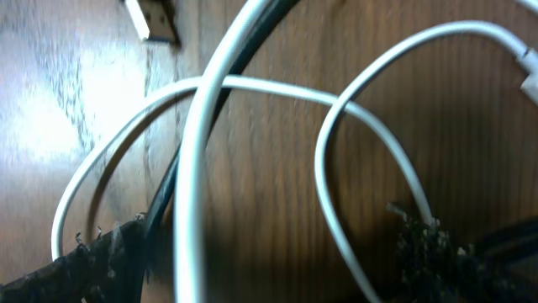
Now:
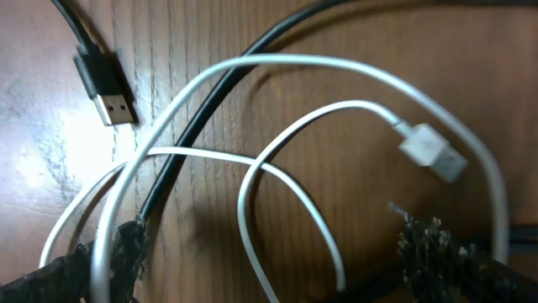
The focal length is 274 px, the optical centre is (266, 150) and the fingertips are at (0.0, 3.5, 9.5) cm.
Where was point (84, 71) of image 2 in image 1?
out of view
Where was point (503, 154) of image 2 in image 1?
out of view
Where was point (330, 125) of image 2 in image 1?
[433, 55]
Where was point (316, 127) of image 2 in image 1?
[415, 57]
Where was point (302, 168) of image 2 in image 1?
[393, 110]
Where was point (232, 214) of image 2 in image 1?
[301, 168]
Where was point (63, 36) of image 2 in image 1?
out of view
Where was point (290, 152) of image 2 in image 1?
[379, 89]
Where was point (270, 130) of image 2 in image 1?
[355, 59]
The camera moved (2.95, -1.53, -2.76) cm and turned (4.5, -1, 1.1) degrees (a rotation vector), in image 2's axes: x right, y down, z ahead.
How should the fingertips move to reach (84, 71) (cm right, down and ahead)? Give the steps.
Same point in image 1: out of view, so can't triangulate
Depth by eye ≈ 10.7 cm
Right of the camera = (x − centre x) × depth / focal length = (84 − 266) × 10.7 / 274 = -7.1 cm
Down from the camera = (y − centre y) × depth / focal length = (71 − 150) × 10.7 / 274 = -3.1 cm
From the fingertips = (right, down, depth) − fingertips = (-7.1, -3.1, 10.7) − (0.0, 3.5, 9.5) = (-7.1, -6.6, 1.2) cm
Between the fingers? no
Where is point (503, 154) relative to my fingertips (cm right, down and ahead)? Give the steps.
Same point in image 1: out of view, so can't triangulate
Depth by eye ≈ 12.1 cm
Right of the camera = (x − centre x) × depth / focal length = (503 − 266) × 12.1 / 274 = 10.5 cm
Down from the camera = (y − centre y) × depth / focal length = (154 − 150) × 12.1 / 274 = 0.2 cm
From the fingertips = (right, down, depth) − fingertips = (10.5, 0.2, 12.1) − (0.0, 3.5, 9.5) = (10.5, -3.3, 2.6) cm
Between the fingers? no
